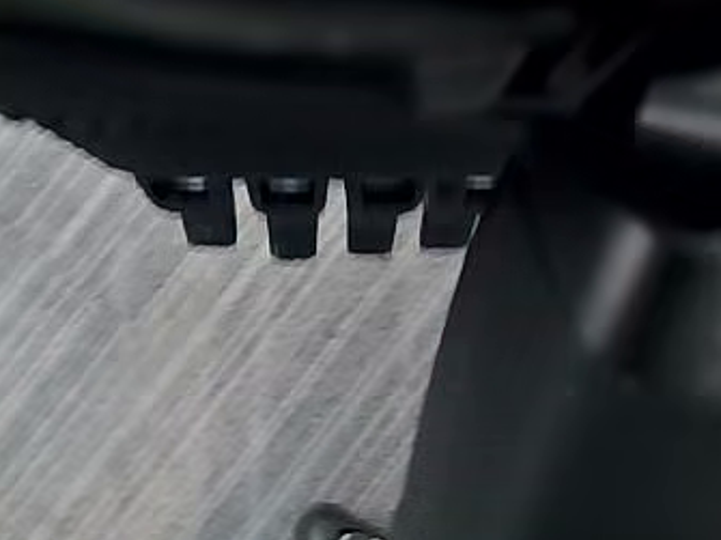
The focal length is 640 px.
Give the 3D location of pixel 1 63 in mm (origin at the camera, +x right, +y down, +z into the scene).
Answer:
(-27, -15, 50)

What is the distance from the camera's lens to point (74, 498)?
56.5 centimetres

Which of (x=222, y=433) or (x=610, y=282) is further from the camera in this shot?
(x=222, y=433)

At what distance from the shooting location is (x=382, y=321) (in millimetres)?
623

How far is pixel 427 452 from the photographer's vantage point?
6.2cm

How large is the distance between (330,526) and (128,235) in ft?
1.11

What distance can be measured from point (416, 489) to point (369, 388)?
553mm

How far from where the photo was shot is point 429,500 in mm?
59

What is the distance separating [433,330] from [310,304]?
0.397 ft

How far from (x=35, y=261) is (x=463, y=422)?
64.3 centimetres

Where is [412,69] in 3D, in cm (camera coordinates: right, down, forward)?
(0.4, -1.3, 4.9)

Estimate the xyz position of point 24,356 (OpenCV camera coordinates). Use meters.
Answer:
(-0.320, 0.081, 0.592)

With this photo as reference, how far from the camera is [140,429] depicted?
585 millimetres

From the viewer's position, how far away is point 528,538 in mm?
49

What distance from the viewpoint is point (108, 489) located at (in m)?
0.57

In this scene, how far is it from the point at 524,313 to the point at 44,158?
0.67m

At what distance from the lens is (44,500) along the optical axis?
56.2 cm

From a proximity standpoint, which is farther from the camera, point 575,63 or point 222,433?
point 222,433

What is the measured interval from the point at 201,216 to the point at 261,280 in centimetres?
48.6

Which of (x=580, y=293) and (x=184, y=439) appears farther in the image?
(x=184, y=439)

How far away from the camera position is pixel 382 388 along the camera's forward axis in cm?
60.8
